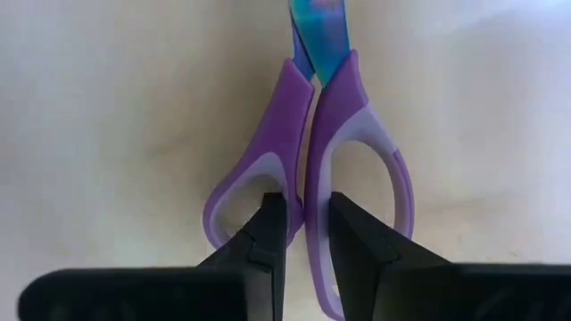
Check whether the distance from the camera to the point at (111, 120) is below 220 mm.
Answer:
Yes
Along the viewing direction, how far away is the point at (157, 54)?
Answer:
101 mm
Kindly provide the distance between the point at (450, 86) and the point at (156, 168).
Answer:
128 mm
